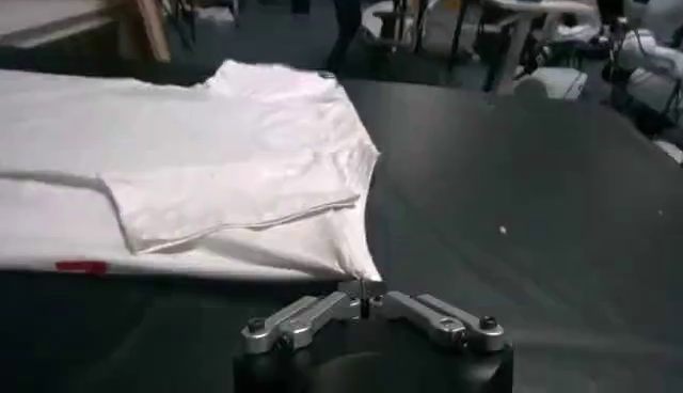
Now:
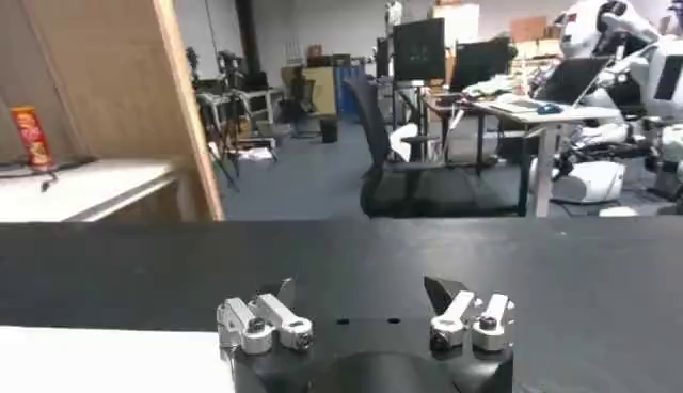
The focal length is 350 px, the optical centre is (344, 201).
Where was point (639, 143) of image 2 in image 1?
[602, 45]
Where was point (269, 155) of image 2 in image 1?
[231, 18]
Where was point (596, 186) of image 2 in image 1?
[555, 91]
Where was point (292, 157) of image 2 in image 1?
[257, 24]
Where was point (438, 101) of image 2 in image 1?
out of view
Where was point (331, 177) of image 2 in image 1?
[297, 52]
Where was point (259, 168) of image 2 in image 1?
[219, 32]
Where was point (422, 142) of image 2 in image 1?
[395, 19]
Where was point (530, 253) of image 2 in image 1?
[458, 116]
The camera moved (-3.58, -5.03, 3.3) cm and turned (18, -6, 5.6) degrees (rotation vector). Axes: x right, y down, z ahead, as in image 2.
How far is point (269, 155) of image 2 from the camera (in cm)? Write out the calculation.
In image 1: (231, 18)
Lens distortion: small
With the camera's turn undone = (231, 18) rotated by (-18, 6, -5.6) degrees = (269, 153)
Parallax in y = 153 - 155 = -2 px, too small to triangulate
Estimated depth ≈ 476.8 cm
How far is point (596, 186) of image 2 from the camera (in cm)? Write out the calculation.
In image 1: (555, 91)
Lens distortion: small
With the camera's turn undone = (555, 91) rotated by (-18, 6, -5.6) degrees = (587, 179)
Parallax in x = 587 - 596 = -9 px, too small to triangulate
Estimated depth ≈ 247.8 cm
